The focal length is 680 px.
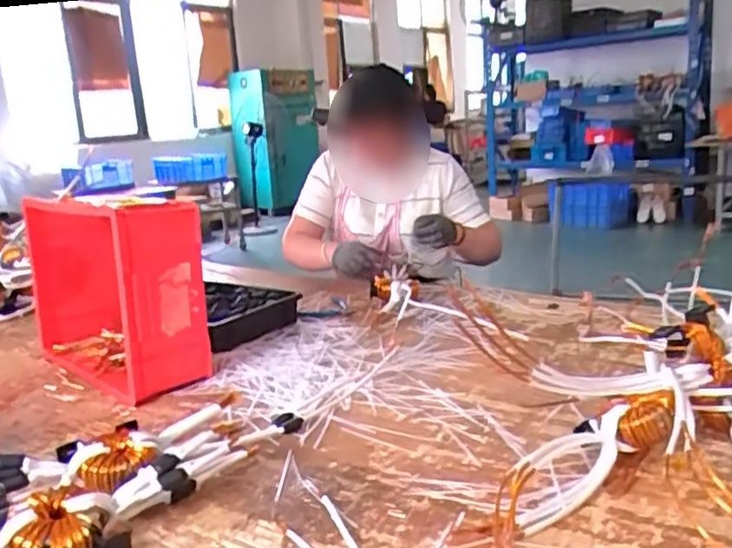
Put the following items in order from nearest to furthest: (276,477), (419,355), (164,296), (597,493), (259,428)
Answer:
(597,493) < (276,477) < (259,428) < (164,296) < (419,355)

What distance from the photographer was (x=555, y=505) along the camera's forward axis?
0.70 meters

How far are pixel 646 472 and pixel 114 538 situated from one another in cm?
56.6

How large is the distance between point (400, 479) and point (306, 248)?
0.95 meters

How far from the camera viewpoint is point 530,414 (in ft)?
2.95

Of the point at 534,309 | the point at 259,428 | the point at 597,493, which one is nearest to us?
the point at 597,493

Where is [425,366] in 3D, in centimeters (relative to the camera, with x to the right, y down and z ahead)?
(9.6, 15.0, 110.2)

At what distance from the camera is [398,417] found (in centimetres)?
92.8

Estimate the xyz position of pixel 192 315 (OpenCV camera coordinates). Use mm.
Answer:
(-271, 64, 1059)

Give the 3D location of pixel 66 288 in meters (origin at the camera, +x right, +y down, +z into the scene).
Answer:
(-0.557, 0.027, 1.261)

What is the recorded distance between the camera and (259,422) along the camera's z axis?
92.3 cm

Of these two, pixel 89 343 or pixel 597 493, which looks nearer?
pixel 597 493

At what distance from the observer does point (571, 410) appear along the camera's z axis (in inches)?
34.26

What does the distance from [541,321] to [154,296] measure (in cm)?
70.6

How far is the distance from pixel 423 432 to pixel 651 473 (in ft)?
0.91

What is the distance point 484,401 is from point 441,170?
2.834 ft

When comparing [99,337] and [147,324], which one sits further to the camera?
[99,337]

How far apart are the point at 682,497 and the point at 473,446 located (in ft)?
0.77

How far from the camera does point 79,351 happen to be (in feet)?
4.04

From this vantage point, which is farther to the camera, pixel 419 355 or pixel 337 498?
pixel 419 355

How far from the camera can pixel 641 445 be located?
29.98 inches

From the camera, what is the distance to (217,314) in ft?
4.25

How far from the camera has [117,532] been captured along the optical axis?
2.219ft
